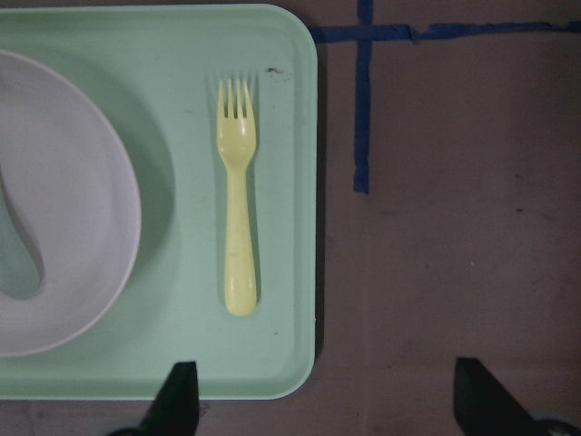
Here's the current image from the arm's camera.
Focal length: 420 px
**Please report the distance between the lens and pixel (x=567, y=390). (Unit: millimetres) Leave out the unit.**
317

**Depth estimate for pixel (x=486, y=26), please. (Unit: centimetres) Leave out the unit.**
26.9

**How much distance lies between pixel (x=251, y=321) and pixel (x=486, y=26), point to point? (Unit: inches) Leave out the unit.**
10.0

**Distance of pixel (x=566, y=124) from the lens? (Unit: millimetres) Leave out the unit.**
280

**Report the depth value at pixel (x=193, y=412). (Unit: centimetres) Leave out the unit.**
14.1

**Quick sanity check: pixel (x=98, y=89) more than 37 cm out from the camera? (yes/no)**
no

